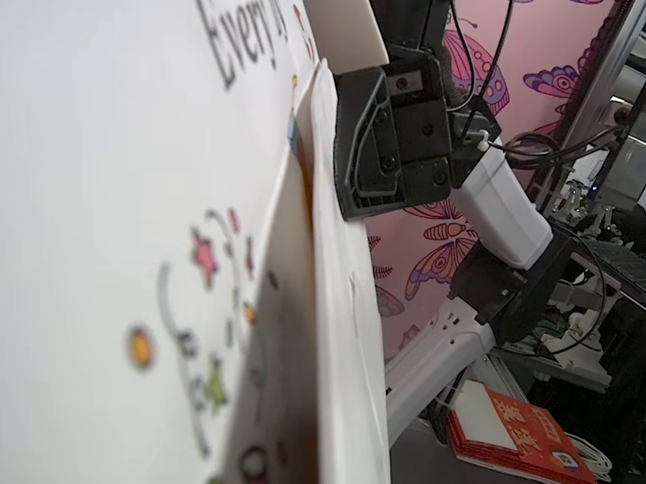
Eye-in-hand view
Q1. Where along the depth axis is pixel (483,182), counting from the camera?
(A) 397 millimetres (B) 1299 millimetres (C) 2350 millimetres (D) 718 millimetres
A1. (A)

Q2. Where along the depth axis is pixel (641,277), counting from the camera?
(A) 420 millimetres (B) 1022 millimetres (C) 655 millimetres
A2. (C)

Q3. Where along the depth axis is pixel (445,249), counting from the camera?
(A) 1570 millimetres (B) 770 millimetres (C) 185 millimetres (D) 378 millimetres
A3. (B)

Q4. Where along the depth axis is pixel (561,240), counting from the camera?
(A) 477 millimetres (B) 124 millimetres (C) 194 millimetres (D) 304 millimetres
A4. (A)

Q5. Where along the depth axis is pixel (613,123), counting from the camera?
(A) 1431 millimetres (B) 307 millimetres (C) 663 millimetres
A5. (C)

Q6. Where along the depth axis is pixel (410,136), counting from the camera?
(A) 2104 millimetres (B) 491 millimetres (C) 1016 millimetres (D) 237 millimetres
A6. (D)

